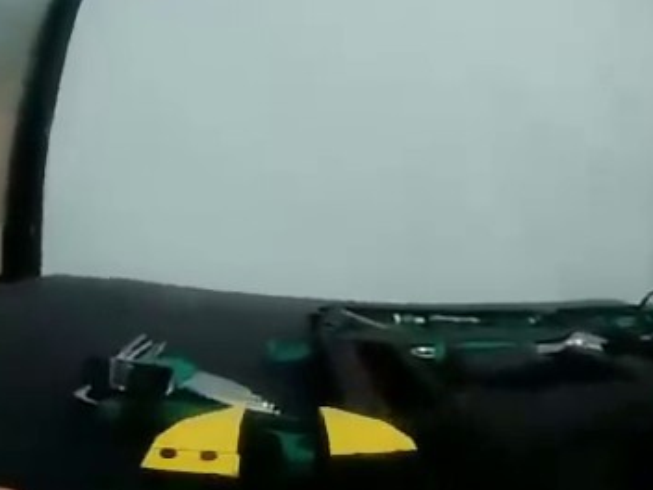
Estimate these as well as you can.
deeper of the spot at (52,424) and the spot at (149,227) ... spot at (149,227)
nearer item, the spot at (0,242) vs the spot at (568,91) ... spot at (0,242)
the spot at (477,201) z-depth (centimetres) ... 66.8
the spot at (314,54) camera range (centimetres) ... 62.0
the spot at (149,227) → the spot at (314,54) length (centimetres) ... 40.5
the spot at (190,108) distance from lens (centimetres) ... 59.9
